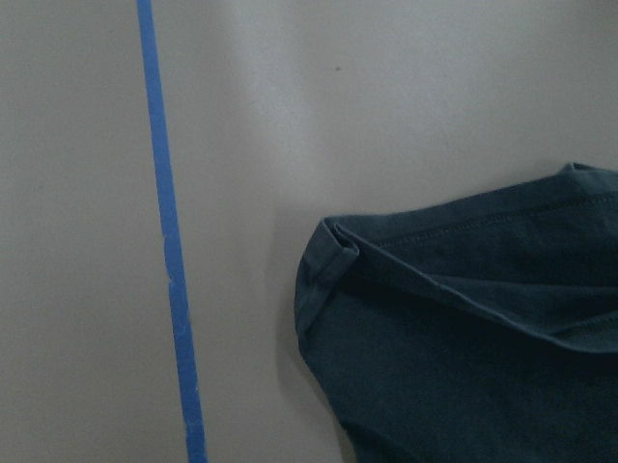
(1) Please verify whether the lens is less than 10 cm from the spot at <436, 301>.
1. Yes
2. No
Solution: 2.
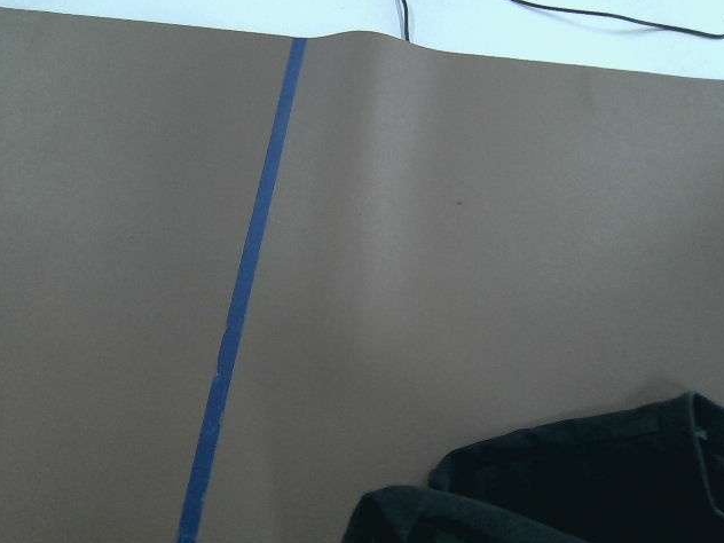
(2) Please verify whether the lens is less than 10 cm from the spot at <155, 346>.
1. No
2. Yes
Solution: 1.
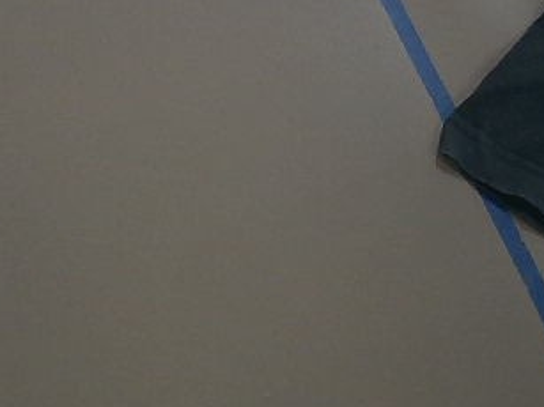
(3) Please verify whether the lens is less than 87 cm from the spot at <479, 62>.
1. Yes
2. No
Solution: 1.
